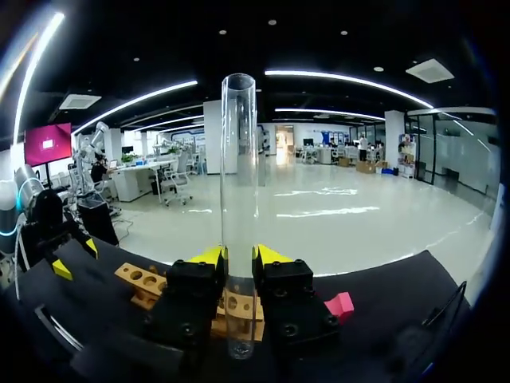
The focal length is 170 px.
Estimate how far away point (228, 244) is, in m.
0.098
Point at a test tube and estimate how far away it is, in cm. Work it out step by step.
Position in the image: (240, 147)
Endpoints: (221, 216), (257, 216)
Size in the image = 257 - 221 = 36 px
Physical size ≈ 2.2 cm
Depth = focal length * physical size / size in the image = 170 * 2.2 / 36 = 10.4 cm
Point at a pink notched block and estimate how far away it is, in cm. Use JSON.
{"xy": [340, 306], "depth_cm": 17.5}
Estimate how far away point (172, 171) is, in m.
3.135
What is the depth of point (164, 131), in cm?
502.8
